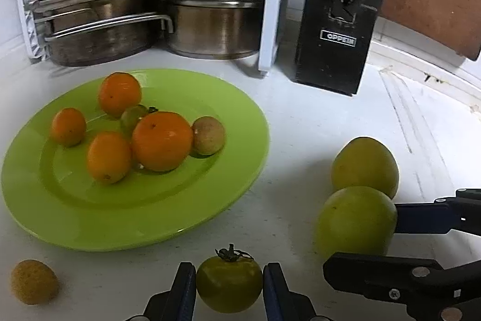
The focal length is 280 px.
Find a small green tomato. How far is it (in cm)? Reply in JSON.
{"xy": [229, 284], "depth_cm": 11.2}
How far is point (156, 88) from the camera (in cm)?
26.8
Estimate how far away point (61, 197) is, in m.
0.171
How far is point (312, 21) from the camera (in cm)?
26.6
